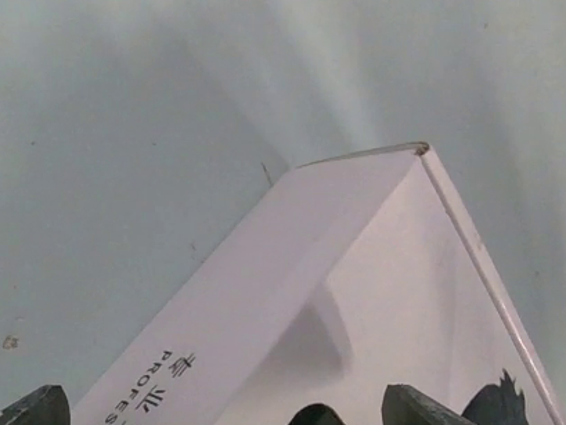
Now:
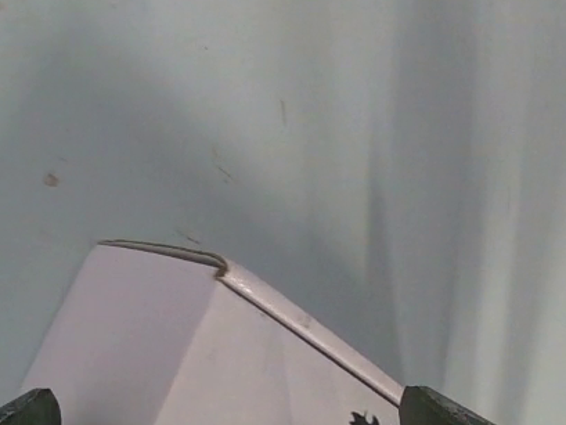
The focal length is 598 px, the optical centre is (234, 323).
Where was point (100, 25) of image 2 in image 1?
[26, 169]
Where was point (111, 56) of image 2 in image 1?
[47, 195]
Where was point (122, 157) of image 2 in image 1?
[87, 292]
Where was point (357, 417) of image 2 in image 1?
moved
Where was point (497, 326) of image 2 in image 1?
out of view
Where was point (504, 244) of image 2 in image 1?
out of view
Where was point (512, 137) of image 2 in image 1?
out of view
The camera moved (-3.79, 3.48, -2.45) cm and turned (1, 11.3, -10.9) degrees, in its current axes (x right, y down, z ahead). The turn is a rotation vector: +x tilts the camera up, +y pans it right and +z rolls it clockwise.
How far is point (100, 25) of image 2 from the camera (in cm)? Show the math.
Match in image 1: (26, 169)
Lens distortion: small
With the camera's turn undone = (26, 169) rotated by (-1, -11.3, 10.9) degrees = (-79, 115)
Parallax in x = -79 - 100 = -179 px
Pixels from centre = -79 - 234 = -313 px
Depth = (focal length × move right - pixels from centre × move ahead) / parallax = (598 × (-3.79) - (-313) × (-2.45)) / (-179) = (-2266.42 - 766.85) / (-179) = -3033.27 / (-179) = 16.9 cm
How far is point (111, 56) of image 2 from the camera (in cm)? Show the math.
Match in image 1: (47, 195)
Lens distortion: small
With the camera's turn undone = (47, 195) rotated by (-1, -11.3, 10.9) degrees = (-61, 148)
Parallax in x = -61 - 111 = -172 px
Pixels from centre = -61 - 234 = -295 px
Depth = (focal length × move right - pixels from centre × move ahead) / parallax = (598 × (-3.79) - (-295) × (-2.45)) / (-172) = (-2266.42 - 722.75) / (-172) = -2989.17 / (-172) = 17.4 cm
